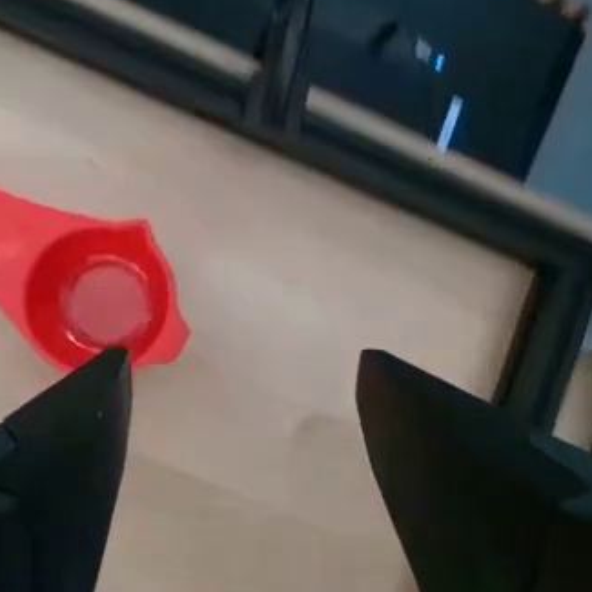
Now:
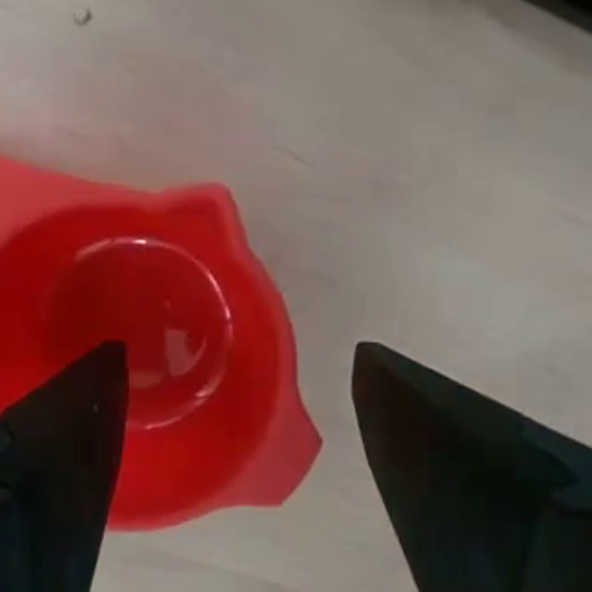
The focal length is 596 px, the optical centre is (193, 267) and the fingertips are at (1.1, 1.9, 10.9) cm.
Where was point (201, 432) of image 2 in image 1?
[133, 337]
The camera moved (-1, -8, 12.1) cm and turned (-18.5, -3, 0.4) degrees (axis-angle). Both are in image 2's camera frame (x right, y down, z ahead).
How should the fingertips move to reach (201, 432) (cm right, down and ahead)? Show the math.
Same point in image 1: (133, 337)
Lens distortion: small
With the camera's turn undone = (133, 337) rotated by (18.5, 3, -0.4) degrees = (164, 143)
Shift in y = 143 - 432 = -289 px
Pixels from centre = 143 - 267 = -124 px
Depth = (focal length * move down - pixels from centre * move ahead) / shift = (596 * (-8) - (-124) * 12.1) / (-289) = (-4768 - (-1500.4)) / (-289) = -3267.6 / (-289) = 11.3 cm
Right of the camera = (x - centre x) * depth / focal length = (201 - 193) * 11.3 / 596 = 0.2 cm
Down from the camera = (y - centre y) * depth / focal length = (432 - 267) * 11.3 / 596 = 3.1 cm
Offset = (right, down, depth) - fingertips = (0.2, 3.1, 11.3) - (1.1, 1.9, 10.9) = (-0.9, 1.2, 0.4) cm
Between the fingers? maybe
